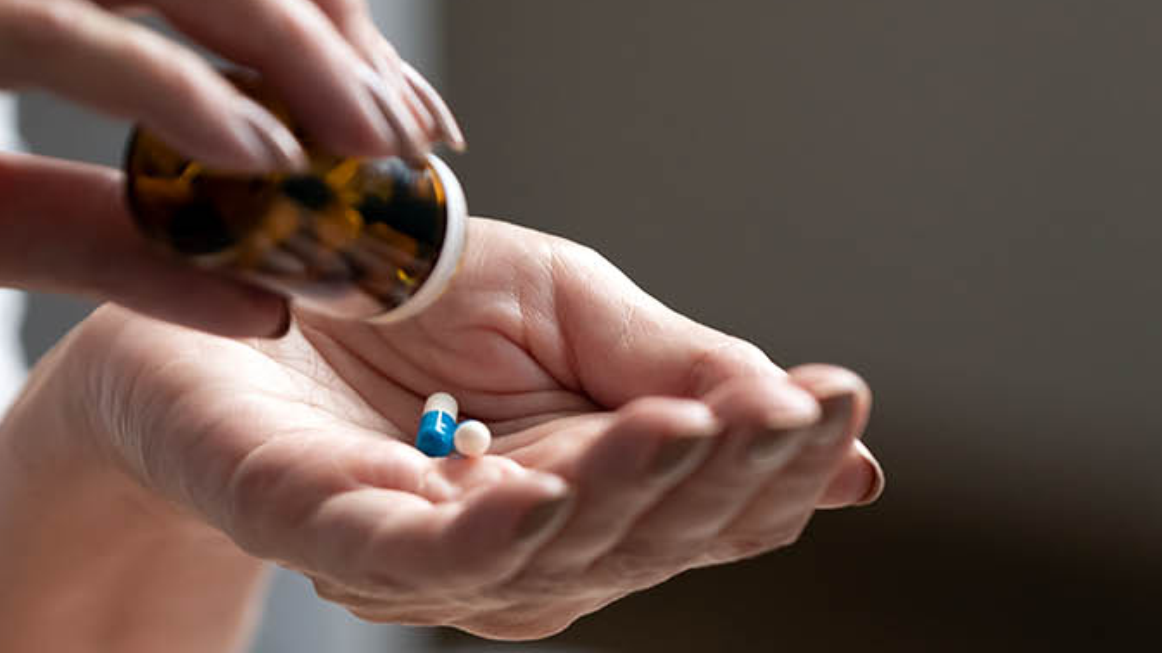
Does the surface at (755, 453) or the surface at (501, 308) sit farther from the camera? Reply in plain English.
That would be the surface at (501, 308).

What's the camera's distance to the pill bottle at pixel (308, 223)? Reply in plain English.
I'd say 53.1cm.

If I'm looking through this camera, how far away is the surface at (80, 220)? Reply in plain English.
Approximately 55.3cm.

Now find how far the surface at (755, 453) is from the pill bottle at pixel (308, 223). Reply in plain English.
They're about 9.6cm apart.

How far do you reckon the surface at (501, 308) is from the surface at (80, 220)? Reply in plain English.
13.2cm or so.

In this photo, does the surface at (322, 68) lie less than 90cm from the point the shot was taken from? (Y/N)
Y

